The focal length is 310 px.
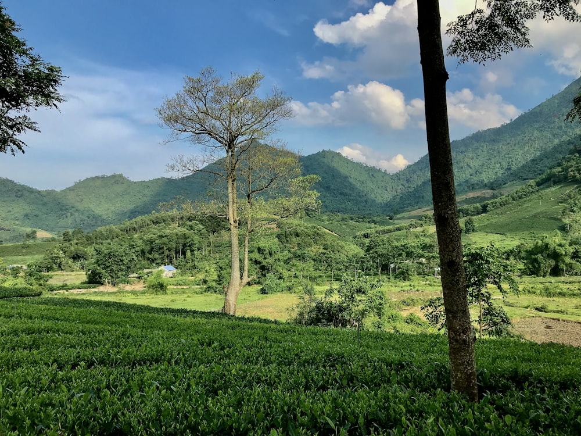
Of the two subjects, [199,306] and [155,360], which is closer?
[155,360]

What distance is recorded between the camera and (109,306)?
506 inches

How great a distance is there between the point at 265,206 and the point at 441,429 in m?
12.9

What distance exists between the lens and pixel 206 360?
13.0 feet

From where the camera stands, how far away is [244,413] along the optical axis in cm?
220

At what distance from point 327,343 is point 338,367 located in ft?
6.79

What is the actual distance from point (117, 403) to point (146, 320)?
5.71 meters

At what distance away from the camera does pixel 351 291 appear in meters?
15.7

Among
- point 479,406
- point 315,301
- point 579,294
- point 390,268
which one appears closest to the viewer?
point 479,406

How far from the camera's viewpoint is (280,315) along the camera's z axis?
33906mm

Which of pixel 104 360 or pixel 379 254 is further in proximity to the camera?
pixel 379 254

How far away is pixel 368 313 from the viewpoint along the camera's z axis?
16.5 metres

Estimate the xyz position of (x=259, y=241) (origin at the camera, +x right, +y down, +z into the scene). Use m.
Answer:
(-1.90, 1.44, 18.78)

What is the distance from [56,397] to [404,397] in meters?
2.79

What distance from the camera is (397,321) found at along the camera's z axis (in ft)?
86.5

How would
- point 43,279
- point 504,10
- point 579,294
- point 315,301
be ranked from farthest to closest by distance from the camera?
point 43,279, point 579,294, point 315,301, point 504,10

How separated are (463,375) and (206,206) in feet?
42.0

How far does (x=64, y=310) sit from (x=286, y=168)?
1006 cm

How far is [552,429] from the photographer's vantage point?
2.06 m

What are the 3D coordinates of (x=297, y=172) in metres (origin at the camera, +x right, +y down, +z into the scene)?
(0.33, -2.23, 15.23)

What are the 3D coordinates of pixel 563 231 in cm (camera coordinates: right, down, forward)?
(6900, 345, 7788)

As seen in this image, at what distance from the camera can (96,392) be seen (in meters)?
2.73
